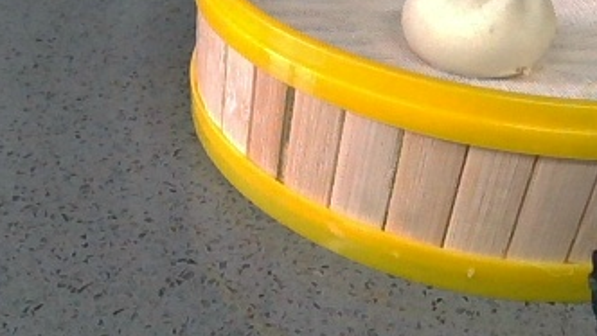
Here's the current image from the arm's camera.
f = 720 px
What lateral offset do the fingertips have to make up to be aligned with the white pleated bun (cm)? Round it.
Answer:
right 8 cm
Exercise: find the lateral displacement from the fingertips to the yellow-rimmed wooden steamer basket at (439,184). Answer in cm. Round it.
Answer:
right 5 cm
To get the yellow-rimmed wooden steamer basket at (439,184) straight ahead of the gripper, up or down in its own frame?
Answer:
down
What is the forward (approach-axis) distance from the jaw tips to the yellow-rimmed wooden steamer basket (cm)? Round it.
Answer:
9 cm
